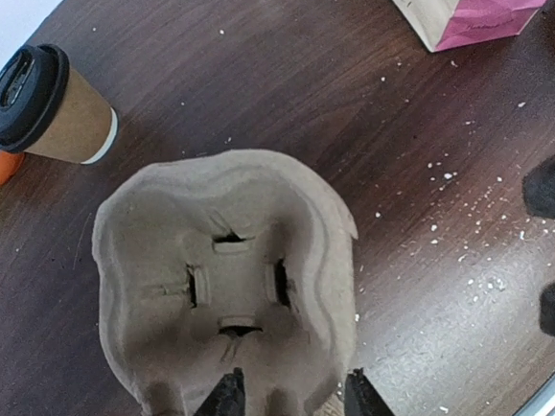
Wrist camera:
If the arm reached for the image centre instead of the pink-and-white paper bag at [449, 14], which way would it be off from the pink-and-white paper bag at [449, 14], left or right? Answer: left
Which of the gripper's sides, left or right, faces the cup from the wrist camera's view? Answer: left
